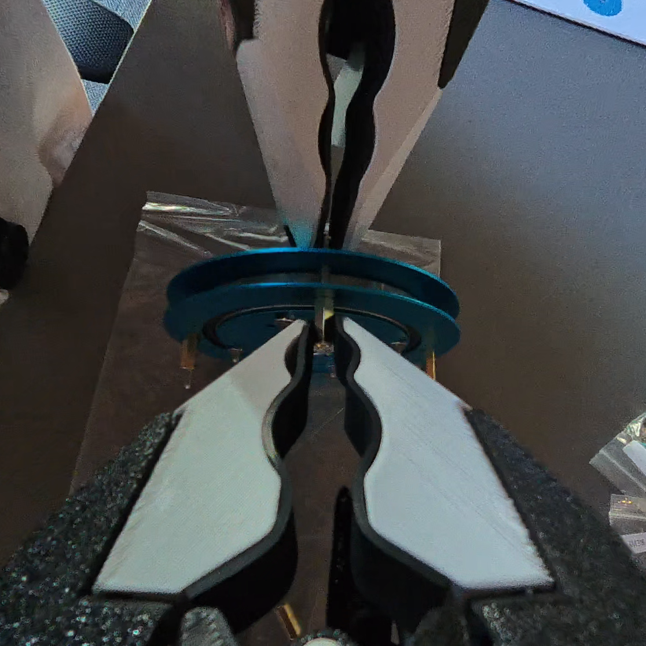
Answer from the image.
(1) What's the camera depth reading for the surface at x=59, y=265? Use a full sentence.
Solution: The surface at x=59, y=265 sits 25.7 centimetres from the camera.
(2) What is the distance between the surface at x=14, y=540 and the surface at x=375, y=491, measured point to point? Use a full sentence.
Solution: The vector from the surface at x=14, y=540 to the surface at x=375, y=491 has a length of 21.5 centimetres.
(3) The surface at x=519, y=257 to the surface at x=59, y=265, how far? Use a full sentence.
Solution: Measured in 3D, the distance from the surface at x=519, y=257 to the surface at x=59, y=265 is 26.9 centimetres.
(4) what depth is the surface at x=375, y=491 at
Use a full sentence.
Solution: The scene depth at the surface at x=375, y=491 is 7.5 centimetres.
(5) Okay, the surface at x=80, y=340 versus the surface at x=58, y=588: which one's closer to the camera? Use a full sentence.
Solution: In the depth comparison of the surface at x=80, y=340 and the surface at x=58, y=588, the closer one is the surface at x=58, y=588.
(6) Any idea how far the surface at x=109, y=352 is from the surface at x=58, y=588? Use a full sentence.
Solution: Measured point to point, the surface at x=109, y=352 and the surface at x=58, y=588 are 19.9 centimetres apart.
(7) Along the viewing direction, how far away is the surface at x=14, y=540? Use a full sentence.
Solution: The camera is separated from the surface at x=14, y=540 by 20.8 centimetres.
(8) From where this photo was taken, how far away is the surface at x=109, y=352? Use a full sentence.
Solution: In camera coordinates, the surface at x=109, y=352 has a depth of 24.4 centimetres.
